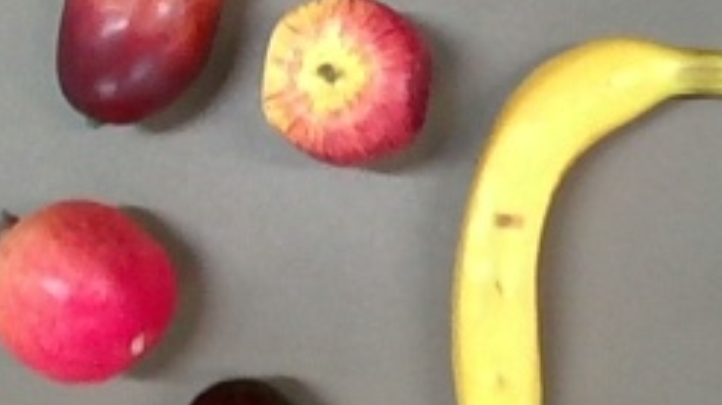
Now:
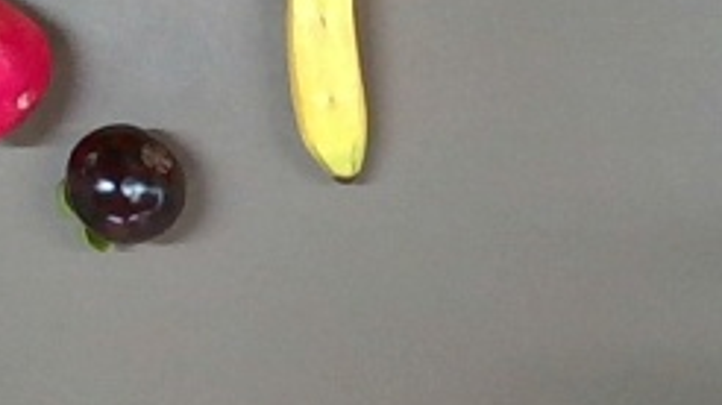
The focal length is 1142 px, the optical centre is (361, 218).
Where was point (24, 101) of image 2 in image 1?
[139, 344]
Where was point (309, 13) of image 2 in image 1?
[483, 274]
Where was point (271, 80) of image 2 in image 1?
[430, 336]
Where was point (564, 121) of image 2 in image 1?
out of view
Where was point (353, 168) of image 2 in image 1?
out of view
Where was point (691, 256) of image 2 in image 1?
out of view
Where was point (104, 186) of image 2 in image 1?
out of view
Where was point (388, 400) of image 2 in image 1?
out of view
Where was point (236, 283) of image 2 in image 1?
out of view
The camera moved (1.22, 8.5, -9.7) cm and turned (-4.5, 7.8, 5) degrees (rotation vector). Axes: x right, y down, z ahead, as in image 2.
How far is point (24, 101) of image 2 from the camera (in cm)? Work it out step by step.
Match in image 1: (139, 344)
Lens distortion: small
Without the rotation = (139, 344) rotated by (4.5, -7.8, -5) degrees = (-17, 283)
Disparity in y = 283 - 101 = 182 px
Pixels from centre = 283 - 218 = 65 px
Depth = (focal length · move down - pixels from centre · move ahead) / disparity = (1142 · 8.5 - 65 · (-9.7)) / 182 = (9707 - (-630.5)) / 182 = 10337.5 / 182 = 56.8 cm
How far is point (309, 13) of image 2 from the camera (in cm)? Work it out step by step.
Match in image 1: (483, 274)
Lens distortion: small
Without the rotation = (483, 274) rotated by (4.5, -7.8, -5) degrees = (328, 180)
Disparity in y = 180 - 13 = 167 px
Pixels from centre = 180 - 218 = -38 px
Depth = (focal length · move down - pixels from centre · move ahead) / disparity = (1142 · 8.5 - (-38) · (-9.7)) / 167 = (9707 - 368.6) / 167 = 9338.4 / 167 = 55.9 cm
